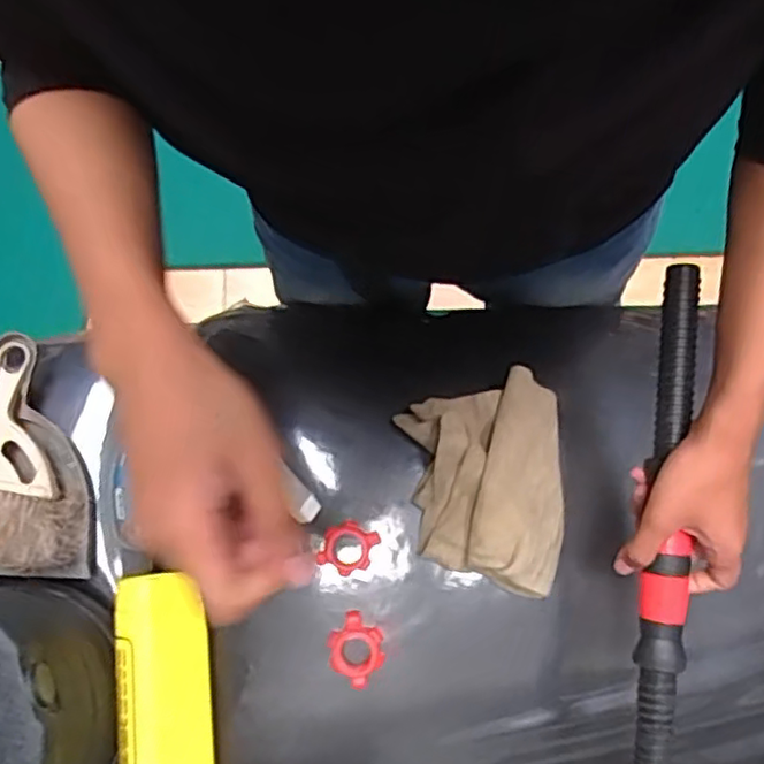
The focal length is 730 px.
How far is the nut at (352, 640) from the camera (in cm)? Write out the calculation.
Edge pixels: (374, 625), (337, 673)
Real size ≈ 4.5 cm
Apparent size = √((374 - 337)² + (673 - 625)²) = 61 px
Distance from the camera = focal length · real size / apparent size = 730 · 4.5 / 61 = 53.9 cm
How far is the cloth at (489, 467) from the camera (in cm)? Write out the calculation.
Edge pixels: (518, 365), (520, 595)
Real size ≈ 17.7 cm
Apparent size = √((520 - 518)² + (595 - 365)²) = 230 px
Distance from the camera = focal length · real size / apparent size = 730 · 17.7 / 230 = 56.2 cm
